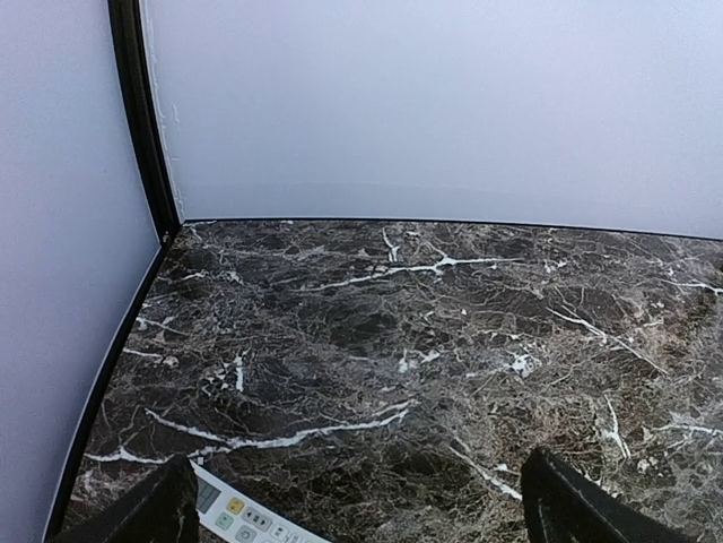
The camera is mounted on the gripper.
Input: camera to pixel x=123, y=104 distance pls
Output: 409 mm
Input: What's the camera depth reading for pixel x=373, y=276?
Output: 437 mm
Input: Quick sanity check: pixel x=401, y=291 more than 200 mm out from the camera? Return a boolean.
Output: True
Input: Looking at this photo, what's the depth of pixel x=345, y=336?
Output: 371 mm
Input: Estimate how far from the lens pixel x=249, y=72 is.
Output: 425 mm
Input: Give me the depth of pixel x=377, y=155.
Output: 500 mm
